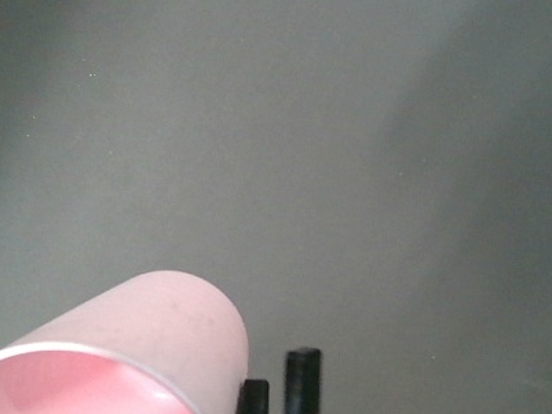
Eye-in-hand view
> Estimate how far from the lens the surface at (377, 253) is.
(a) 110 inches (b) 23 inches (c) 242 inches (d) 50 inches
(b) 23 inches
> Check whether the distance from the camera to the surface at (408, 317) is below 40 inches.
(a) Yes (b) No
(a) Yes
> What is the distance between the surface at (408, 317) and the surface at (536, 278), measured point to point?
(a) 9 inches (b) 6 inches
(b) 6 inches
> I'd like the distance from the camera to the surface at (415, 164).
(a) 12 inches (b) 40 inches (c) 75 inches (d) 22 inches
(d) 22 inches
